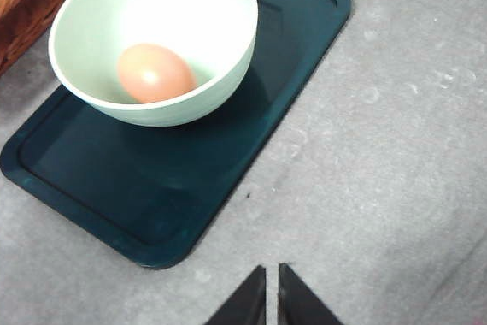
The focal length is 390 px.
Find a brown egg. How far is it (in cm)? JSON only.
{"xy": [153, 73], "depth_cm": 24.9}
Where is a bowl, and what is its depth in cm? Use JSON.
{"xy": [202, 19], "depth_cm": 29.2}
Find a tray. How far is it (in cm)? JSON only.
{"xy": [145, 189], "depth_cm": 26.4}
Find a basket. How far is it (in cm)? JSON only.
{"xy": [26, 6], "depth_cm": 29.7}
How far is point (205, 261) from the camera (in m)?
0.245
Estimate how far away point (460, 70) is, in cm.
28.8
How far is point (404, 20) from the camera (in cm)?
30.9
